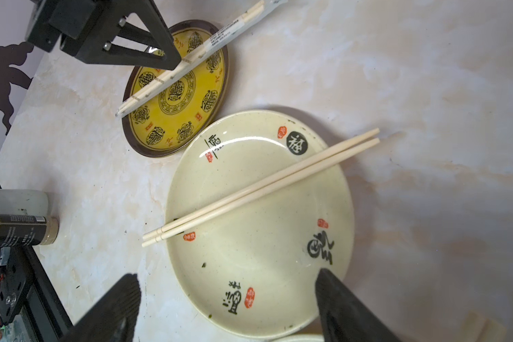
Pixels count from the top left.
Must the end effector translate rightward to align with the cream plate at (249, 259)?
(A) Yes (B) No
(A) Yes

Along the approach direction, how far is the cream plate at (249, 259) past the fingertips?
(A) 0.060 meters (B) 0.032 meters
(A) 0.060 meters

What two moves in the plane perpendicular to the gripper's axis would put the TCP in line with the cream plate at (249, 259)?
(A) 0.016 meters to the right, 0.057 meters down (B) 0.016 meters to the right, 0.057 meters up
(A) 0.016 meters to the right, 0.057 meters down

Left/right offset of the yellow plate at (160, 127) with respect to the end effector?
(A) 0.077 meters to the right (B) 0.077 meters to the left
(B) 0.077 meters to the left

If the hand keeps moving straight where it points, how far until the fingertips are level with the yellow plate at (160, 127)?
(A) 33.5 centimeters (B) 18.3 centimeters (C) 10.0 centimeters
(B) 18.3 centimeters

